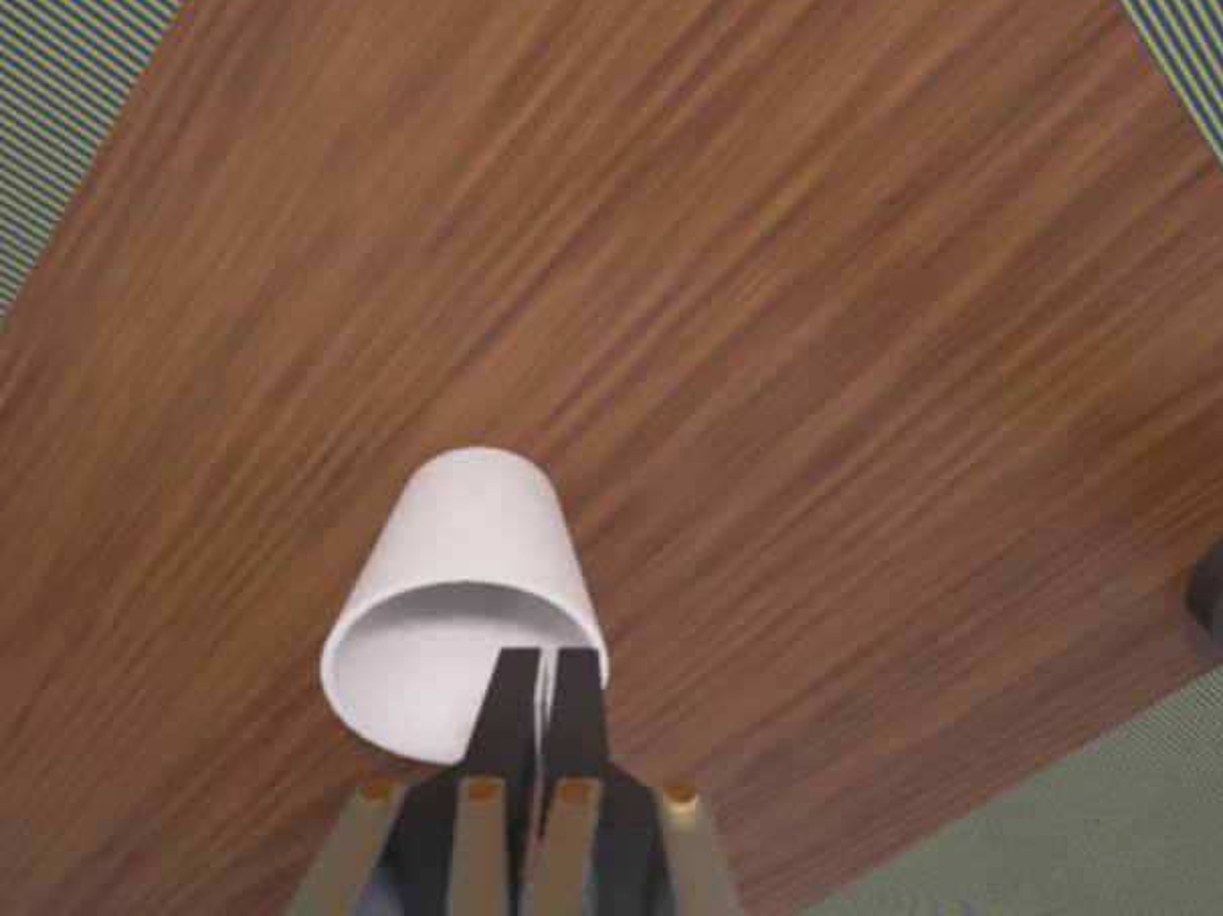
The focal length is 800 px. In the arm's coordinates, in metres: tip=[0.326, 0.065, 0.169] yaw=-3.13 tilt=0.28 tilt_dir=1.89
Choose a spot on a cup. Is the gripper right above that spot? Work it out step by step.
Cup: at (459, 627)
Where the gripper would land: (540, 347)
Offset right in the picture ≈ -0.034 m
Offset up in the picture ≈ -0.103 m
Picture right, in the arm's axes = (cos(yaw), sin(yaw)) = (cos(-3.13), sin(-3.13)) = (-1.000, -0.012)
Picture up, in the arm's axes = (-sin(yaw), cos(yaw)) = (0.012, -1.000)
Move = offset right · picture right + offset up · picture up = -0.034 · (-1.000, -0.012) + (-0.103) · (0.012, -1.000) = (0.033, 0.103) m
Goal = tip + move = (0.326, 0.065) + (0.033, 0.103) = (0.359, 0.168) m
Length of the move = √(0.033² + 0.103²) = 0.108 m
Lined up (within 0.02 m)? 0.108 ≥ 0.02, so no
